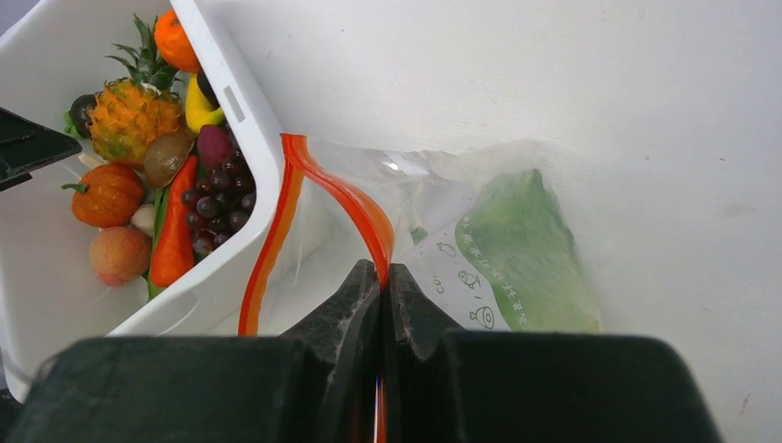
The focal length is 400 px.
How far is the small pumpkin at (110,188) from the end effector fingertips? Answer: About 43.8 centimetres
Figure out the distance from the fingertips to the orange toy fruit at (174,48). Answer: About 43.6 centimetres
